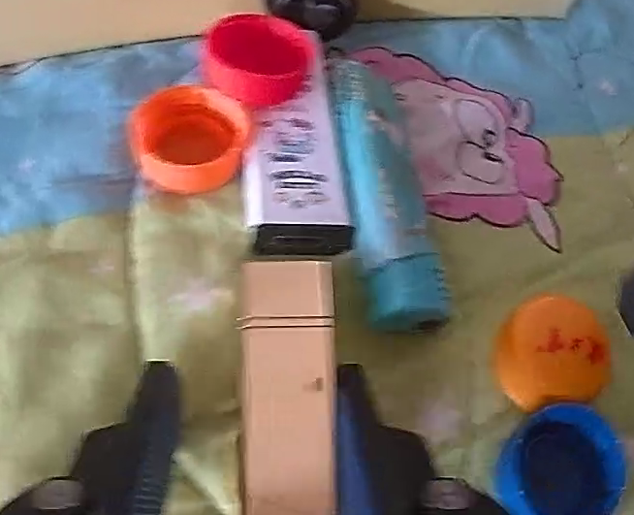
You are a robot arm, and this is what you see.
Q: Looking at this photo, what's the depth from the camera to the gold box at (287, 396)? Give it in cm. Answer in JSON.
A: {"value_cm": 11.6}
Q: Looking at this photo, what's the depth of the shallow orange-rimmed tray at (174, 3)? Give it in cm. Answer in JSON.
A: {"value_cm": 17.2}
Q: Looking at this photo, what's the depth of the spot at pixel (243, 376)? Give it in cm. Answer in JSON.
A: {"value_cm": 11.4}
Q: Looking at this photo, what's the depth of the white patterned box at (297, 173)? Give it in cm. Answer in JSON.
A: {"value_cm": 15.0}
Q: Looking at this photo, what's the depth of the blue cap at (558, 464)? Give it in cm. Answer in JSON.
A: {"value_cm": 12.7}
